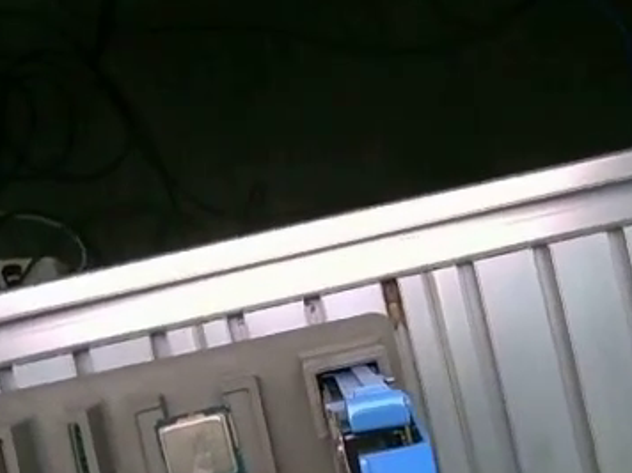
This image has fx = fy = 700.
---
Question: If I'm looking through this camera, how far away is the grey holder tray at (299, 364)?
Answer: about 34.0 cm

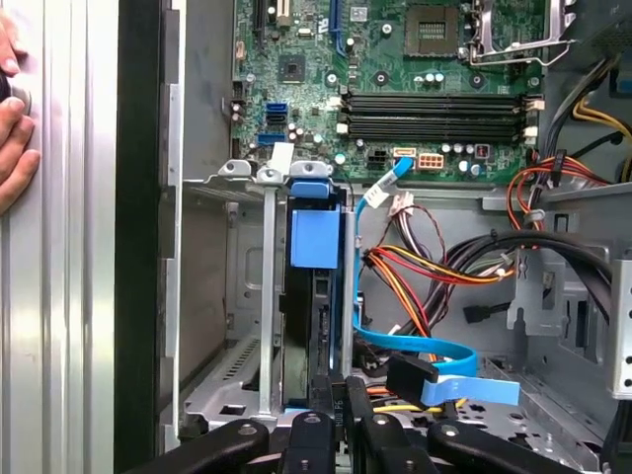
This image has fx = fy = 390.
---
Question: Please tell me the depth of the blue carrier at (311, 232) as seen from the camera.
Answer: about 17.8 cm

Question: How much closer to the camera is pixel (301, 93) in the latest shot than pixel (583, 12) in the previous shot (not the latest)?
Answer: 89.8 cm

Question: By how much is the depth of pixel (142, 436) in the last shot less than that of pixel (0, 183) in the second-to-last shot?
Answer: 101.2 cm

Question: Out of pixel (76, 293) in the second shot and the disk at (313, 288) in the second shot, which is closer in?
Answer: the disk at (313, 288) in the second shot

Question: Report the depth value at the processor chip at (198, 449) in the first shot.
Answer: about 32.6 cm

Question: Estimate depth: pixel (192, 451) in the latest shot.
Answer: about 9.3 cm

